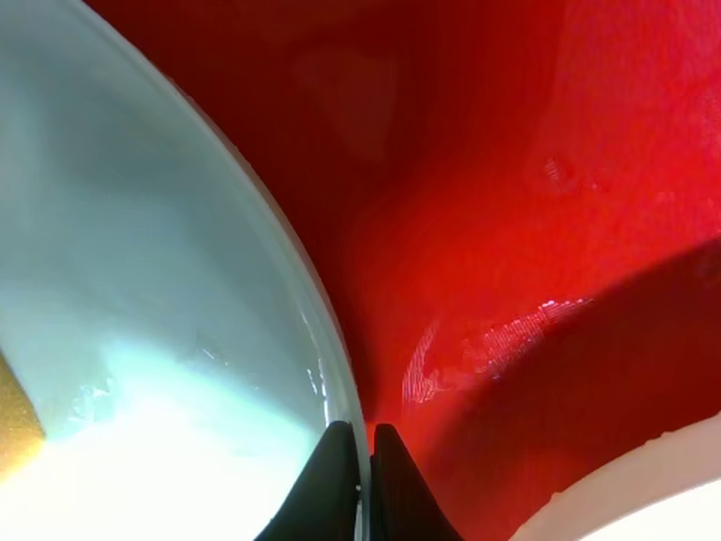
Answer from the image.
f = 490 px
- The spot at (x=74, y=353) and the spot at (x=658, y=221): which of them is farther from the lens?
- Looks like the spot at (x=74, y=353).
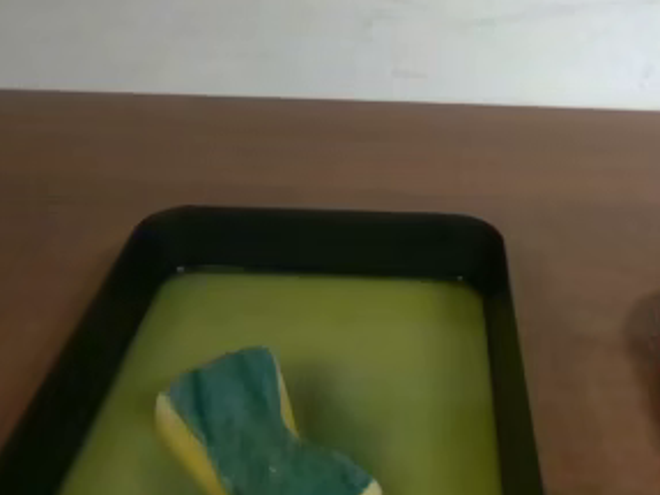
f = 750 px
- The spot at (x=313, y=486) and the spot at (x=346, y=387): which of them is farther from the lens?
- Looks like the spot at (x=346, y=387).
